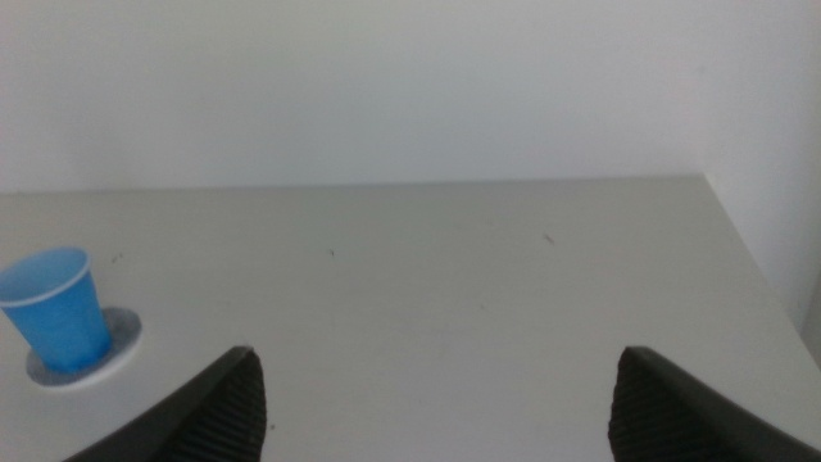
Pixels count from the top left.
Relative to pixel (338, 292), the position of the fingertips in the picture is lower.
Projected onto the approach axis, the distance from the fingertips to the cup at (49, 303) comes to 0.256 metres.
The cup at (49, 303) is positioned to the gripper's left.
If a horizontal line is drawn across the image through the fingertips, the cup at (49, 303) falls above it.
